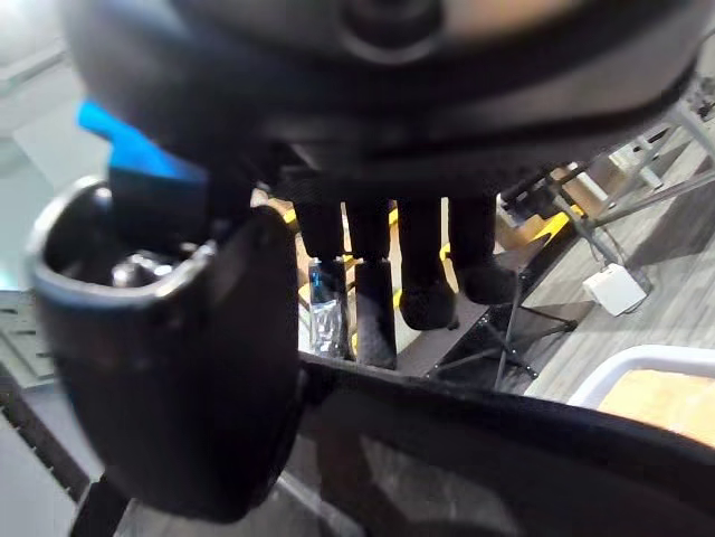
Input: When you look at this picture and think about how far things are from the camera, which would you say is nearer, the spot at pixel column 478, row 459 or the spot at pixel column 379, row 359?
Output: The spot at pixel column 478, row 459
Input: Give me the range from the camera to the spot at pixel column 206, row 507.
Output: 6.4 centimeters
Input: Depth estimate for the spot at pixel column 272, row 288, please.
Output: 6.4 centimeters
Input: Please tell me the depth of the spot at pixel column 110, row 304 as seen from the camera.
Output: 4.6 centimeters
